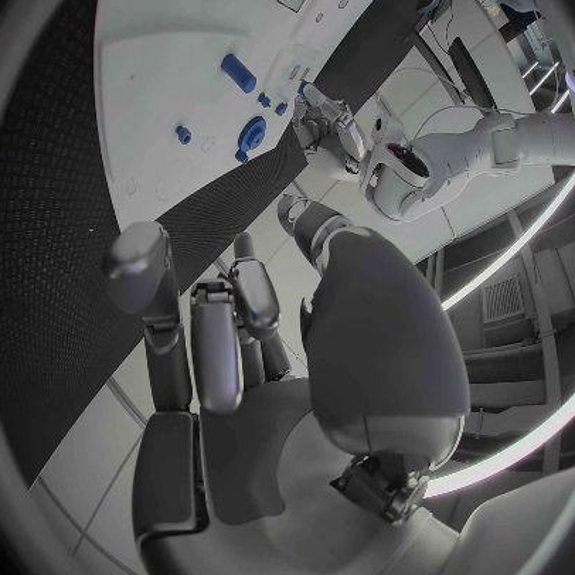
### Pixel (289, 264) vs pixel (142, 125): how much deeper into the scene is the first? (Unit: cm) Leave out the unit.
151.3

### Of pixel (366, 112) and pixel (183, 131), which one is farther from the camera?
pixel (366, 112)

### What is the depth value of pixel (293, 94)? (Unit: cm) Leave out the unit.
28.2

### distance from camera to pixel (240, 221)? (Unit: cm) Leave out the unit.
78.2

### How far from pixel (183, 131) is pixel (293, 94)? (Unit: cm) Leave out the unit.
24.2

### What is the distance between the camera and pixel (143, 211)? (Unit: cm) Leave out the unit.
20.4

